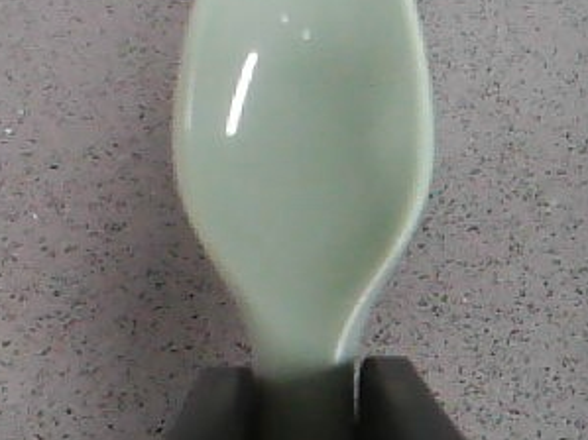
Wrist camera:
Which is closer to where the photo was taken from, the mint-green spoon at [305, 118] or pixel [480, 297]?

Pretty sure it's the mint-green spoon at [305, 118].

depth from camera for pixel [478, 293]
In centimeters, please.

It's roughly 40 centimetres from the lens.

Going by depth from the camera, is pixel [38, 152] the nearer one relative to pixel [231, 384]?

no

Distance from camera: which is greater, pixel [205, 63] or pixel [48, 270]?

Pixel [48, 270] is deeper.

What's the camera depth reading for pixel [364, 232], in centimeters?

Looks like 14 centimetres.

